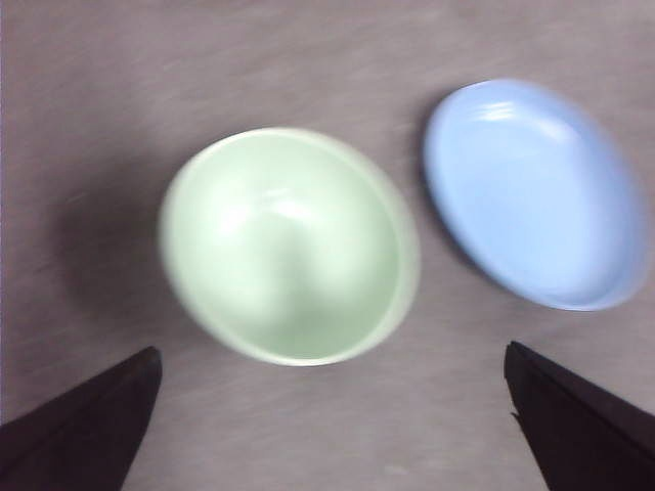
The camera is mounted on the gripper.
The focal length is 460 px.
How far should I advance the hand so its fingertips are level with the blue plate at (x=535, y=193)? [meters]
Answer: 0.283
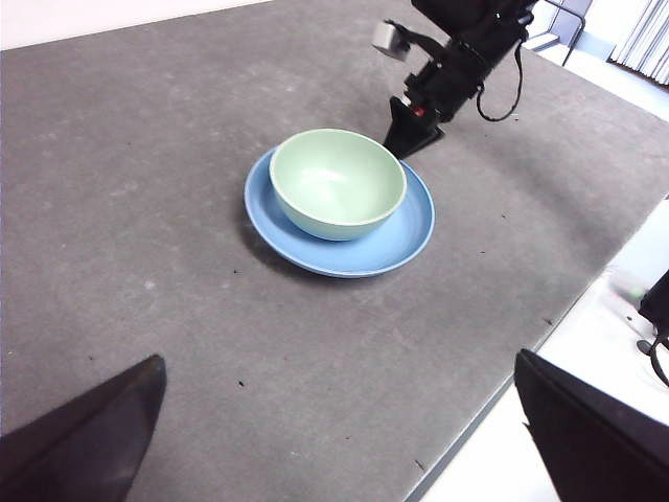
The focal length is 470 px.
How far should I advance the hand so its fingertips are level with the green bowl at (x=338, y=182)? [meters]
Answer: 0.445
